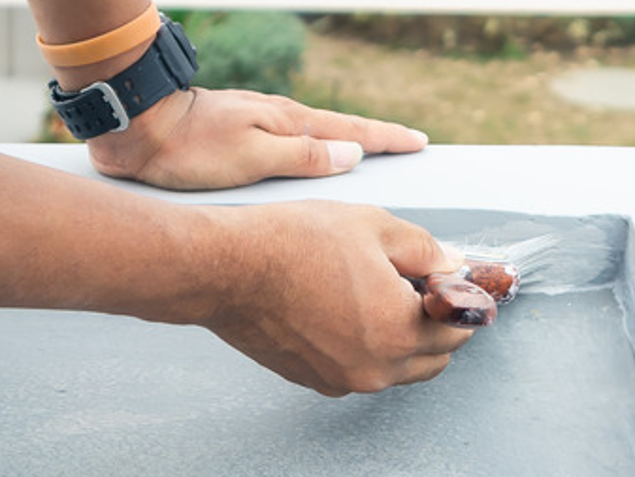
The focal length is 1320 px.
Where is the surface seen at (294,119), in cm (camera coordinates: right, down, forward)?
(-3, -14, 158)

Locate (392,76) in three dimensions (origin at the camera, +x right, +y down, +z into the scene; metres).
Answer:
(0.48, -1.04, 8.45)

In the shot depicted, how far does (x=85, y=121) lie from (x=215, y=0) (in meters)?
1.99

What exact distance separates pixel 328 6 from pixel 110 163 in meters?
1.96

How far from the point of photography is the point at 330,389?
117 cm

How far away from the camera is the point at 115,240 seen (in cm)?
98

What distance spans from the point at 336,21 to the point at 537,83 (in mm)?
1668

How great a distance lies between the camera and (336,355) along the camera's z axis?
113 centimetres

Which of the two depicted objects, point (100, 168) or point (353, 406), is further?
point (100, 168)

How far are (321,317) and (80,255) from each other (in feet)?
0.77

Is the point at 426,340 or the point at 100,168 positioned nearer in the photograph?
the point at 426,340

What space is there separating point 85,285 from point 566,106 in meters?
7.07

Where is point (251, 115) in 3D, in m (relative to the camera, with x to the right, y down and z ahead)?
(-0.08, -0.14, 1.54)

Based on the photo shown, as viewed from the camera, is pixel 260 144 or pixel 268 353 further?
pixel 260 144

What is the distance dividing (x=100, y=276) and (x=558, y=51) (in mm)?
8040

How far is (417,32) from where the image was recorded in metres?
9.00

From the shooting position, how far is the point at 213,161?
1526 millimetres

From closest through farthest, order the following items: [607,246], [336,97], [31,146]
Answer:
[607,246] < [31,146] < [336,97]

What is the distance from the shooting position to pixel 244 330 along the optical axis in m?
1.11

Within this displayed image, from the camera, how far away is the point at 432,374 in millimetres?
1219

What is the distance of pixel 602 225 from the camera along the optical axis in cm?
142

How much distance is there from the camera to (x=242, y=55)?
7.82 m

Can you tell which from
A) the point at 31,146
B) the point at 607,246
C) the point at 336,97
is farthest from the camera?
the point at 336,97
